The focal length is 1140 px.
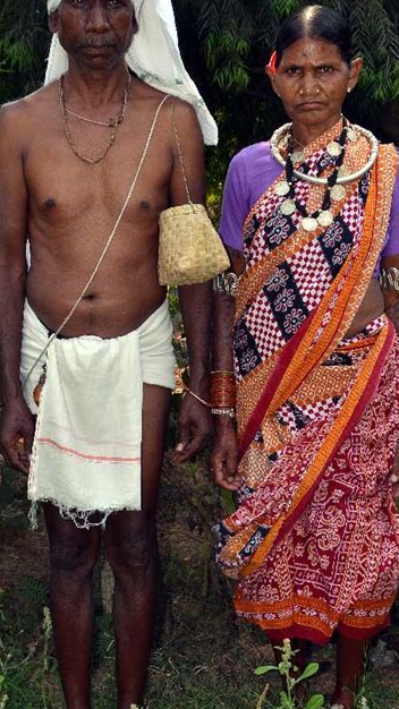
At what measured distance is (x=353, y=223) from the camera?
10.7 feet

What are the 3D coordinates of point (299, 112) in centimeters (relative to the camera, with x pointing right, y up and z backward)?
(28, 69, -321)

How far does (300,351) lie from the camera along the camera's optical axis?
330 cm

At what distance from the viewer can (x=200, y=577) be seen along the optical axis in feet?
14.9

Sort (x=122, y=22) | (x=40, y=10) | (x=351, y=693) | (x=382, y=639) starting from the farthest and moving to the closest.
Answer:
(x=40, y=10) > (x=382, y=639) > (x=351, y=693) > (x=122, y=22)

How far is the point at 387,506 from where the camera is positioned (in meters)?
3.51

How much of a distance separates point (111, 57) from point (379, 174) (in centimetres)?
84

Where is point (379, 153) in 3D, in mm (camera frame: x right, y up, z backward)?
(525, 588, -3310)

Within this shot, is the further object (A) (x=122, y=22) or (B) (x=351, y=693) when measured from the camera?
(B) (x=351, y=693)

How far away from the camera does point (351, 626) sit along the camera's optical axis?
11.5 ft

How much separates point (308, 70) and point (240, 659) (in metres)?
2.17

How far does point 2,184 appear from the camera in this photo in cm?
310

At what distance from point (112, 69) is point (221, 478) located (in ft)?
4.11

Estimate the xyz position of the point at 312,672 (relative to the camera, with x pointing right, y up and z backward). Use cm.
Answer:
(28, -78, -281)

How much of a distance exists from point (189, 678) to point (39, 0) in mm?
4757

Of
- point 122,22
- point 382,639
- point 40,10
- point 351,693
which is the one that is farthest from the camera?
point 40,10

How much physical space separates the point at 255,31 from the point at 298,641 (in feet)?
14.2

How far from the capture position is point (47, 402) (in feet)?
10.4

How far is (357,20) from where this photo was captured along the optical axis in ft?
22.2

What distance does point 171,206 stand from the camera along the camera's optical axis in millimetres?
3190

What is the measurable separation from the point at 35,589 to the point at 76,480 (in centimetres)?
138

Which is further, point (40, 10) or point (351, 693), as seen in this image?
point (40, 10)

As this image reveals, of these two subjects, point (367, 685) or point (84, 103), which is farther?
point (367, 685)
